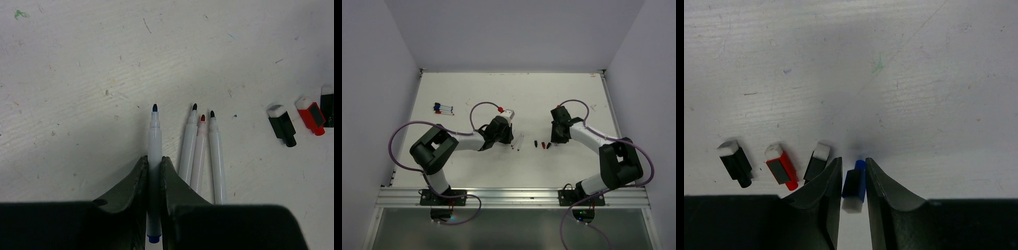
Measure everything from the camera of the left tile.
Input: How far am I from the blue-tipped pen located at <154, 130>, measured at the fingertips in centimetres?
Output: 2.7 centimeters.
